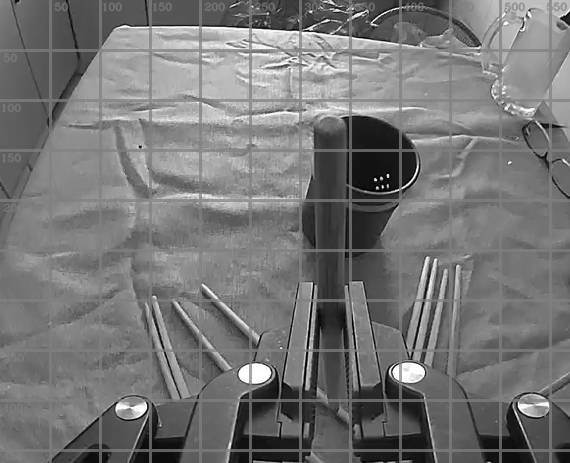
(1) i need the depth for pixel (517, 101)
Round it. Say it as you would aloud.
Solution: fifty centimetres
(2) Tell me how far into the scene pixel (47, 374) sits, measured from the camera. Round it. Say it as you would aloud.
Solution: twenty-seven centimetres
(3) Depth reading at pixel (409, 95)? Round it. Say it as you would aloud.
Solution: fifty centimetres
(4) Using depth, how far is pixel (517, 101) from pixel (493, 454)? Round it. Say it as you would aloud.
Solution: fifty-eight centimetres
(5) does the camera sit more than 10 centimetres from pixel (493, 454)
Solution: no
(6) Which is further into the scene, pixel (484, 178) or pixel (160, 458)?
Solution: pixel (484, 178)
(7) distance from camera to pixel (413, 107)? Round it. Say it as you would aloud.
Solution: forty-nine centimetres
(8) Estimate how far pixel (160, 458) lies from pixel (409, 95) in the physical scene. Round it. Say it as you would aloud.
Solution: fifty-two centimetres
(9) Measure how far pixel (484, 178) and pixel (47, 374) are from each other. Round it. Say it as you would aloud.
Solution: forty-nine centimetres
